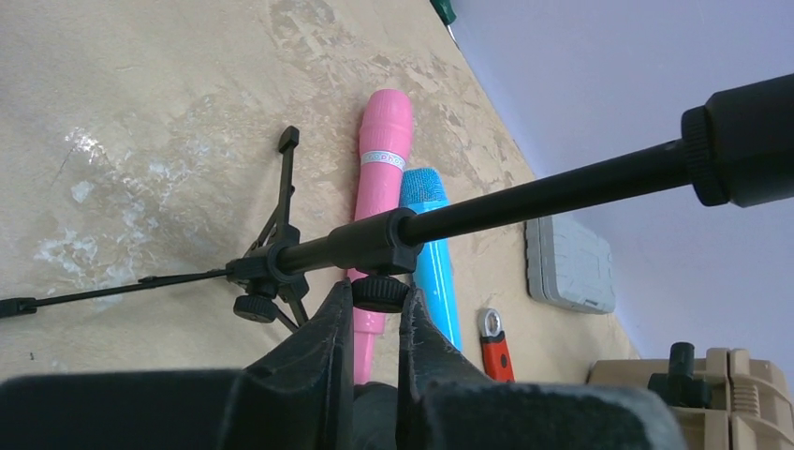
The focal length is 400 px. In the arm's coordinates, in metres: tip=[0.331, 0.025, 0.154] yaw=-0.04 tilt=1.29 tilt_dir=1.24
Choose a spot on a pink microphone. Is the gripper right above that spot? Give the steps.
Pink microphone: pixel (387, 124)
Where the gripper would land: (269, 313)
Offset right in the picture ≈ 0.091 m
Offset up in the picture ≈ 0.159 m
Picture right, in the arm's axes = (cos(yaw), sin(yaw)) = (cos(-0.04), sin(-0.04)) = (0.999, -0.040)
Picture up, in the arm's axes = (-sin(yaw), cos(yaw)) = (0.040, 0.999)
Move = offset right * picture right + offset up * picture up = 0.091 * (0.999, -0.040) + 0.159 * (0.040, 0.999) = (0.097, 0.155) m
Goal = tip + move = (0.331, 0.025) + (0.097, 0.155) = (0.428, 0.180) m
Length of the move = sqrt(0.097^2 + 0.155^2) = 0.183 m
Lined up (within 0.02 m)? 0.183 >= 0.02, so no
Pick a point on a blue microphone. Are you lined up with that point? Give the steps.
Blue microphone: pixel (422, 196)
Where the gripper would land: (269, 313)
Offset right in the picture ≈ 0.132 m
Offset up in the picture ≈ 0.107 m
Picture right, in the arm's axes = (cos(yaw), sin(yaw)) = (cos(-0.04), sin(-0.04)) = (0.999, -0.040)
Picture up, in the arm's axes = (-sin(yaw), cos(yaw)) = (0.040, 0.999)
Move = offset right * picture right + offset up * picture up = 0.132 * (0.999, -0.040) + 0.107 * (0.040, 0.999) = (0.136, 0.102) m
Goal = tip + move = (0.331, 0.025) + (0.136, 0.102) = (0.467, 0.127) m
Length of the move = sqrt(0.136^2 + 0.102^2) = 0.170 m
Lined up (within 0.02 m)? 0.170 >= 0.02, so no
